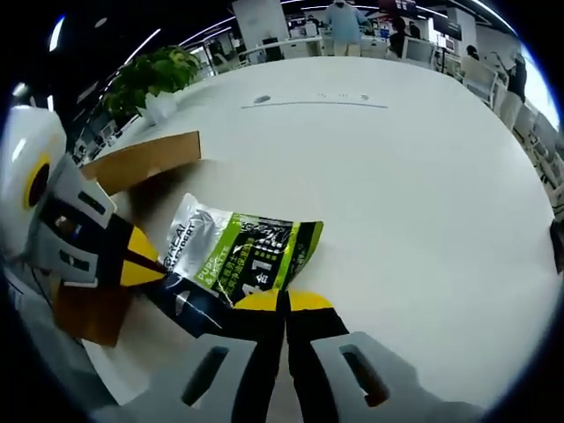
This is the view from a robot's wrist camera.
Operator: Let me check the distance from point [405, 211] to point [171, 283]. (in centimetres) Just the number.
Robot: 21.8
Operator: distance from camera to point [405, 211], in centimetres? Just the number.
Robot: 13.8
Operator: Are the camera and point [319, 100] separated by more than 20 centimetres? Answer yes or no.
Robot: Yes.
